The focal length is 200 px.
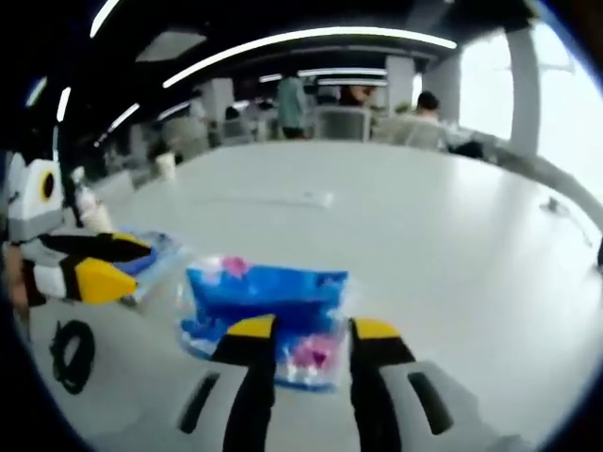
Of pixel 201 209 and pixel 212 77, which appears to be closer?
pixel 201 209

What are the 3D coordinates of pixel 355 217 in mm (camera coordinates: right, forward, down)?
(65, 274, -18)

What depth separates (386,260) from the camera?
19.9 cm

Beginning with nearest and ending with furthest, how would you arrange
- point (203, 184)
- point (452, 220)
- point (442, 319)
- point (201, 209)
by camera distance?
1. point (442, 319)
2. point (452, 220)
3. point (201, 209)
4. point (203, 184)

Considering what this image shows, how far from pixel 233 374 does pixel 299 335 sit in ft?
0.257

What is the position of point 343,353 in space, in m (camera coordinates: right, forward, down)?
(0.025, 0.123, 0.089)

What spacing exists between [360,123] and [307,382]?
5.224 ft

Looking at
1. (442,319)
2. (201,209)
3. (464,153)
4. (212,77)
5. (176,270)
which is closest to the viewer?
(442,319)

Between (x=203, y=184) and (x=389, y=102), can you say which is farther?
(x=389, y=102)

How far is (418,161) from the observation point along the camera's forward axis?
0.525 m

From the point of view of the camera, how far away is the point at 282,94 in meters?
2.116

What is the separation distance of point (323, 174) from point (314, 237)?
0.750 ft

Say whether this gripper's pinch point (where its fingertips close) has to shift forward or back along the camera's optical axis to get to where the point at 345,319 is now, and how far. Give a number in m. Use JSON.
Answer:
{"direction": "forward", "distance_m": 0.019}

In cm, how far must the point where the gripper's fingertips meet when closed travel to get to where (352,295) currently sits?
4.8

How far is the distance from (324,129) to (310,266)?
5.098 ft

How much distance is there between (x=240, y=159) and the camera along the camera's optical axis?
2.079ft

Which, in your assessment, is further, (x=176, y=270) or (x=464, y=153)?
(x=464, y=153)

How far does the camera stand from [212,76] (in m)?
3.468

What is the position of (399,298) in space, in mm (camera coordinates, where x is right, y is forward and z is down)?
(79, 158, 61)

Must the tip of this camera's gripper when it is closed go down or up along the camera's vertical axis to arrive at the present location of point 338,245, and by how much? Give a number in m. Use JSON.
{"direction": "up", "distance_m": 0.038}

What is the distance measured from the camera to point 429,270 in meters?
0.180

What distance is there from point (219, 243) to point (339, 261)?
15.3cm

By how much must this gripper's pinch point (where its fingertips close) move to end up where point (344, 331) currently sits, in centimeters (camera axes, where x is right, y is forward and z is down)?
(1.5, 0.9, 2.2)

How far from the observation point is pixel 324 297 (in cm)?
12.1

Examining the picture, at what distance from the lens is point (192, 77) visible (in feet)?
10.367

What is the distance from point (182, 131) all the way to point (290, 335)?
450.7 centimetres

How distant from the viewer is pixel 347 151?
0.625 meters
